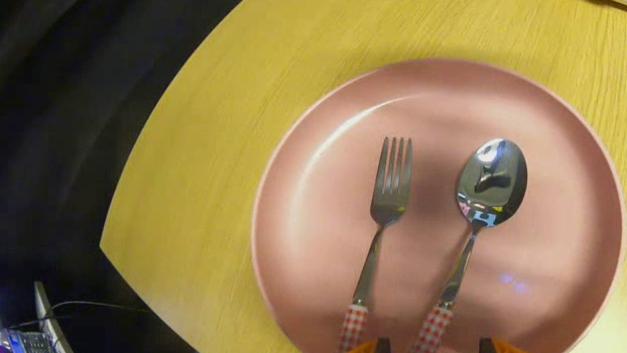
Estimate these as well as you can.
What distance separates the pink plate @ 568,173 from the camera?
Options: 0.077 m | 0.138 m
0.138 m
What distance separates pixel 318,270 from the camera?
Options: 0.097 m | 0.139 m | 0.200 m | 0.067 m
0.200 m
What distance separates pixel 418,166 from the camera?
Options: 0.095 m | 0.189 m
0.189 m
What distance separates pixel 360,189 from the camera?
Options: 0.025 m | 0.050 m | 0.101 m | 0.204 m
0.204 m
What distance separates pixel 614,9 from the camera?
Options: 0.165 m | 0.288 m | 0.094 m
0.165 m
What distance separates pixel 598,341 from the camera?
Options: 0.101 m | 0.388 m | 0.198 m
0.101 m
